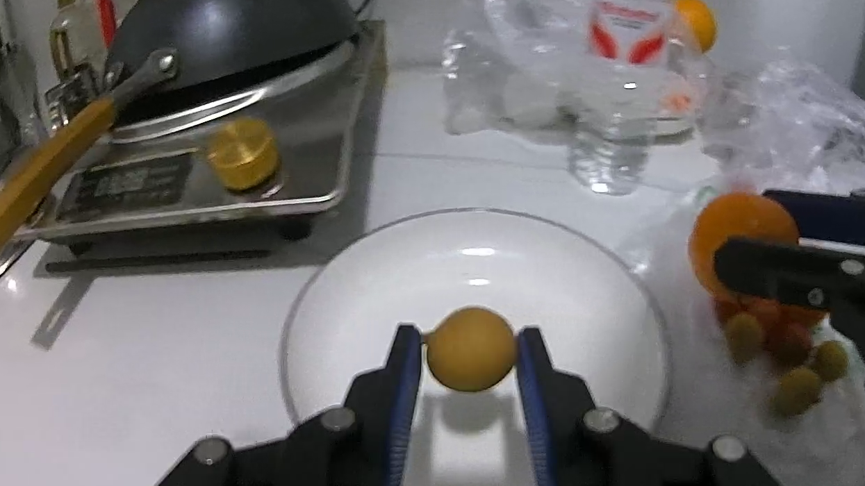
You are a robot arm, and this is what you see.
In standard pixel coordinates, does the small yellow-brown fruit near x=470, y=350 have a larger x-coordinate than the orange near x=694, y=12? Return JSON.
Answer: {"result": "no"}
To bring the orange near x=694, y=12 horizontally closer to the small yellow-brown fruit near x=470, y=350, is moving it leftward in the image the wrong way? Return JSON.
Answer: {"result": "no"}
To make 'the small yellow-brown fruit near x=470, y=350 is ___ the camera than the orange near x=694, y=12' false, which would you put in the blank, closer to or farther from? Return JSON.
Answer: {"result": "farther from"}
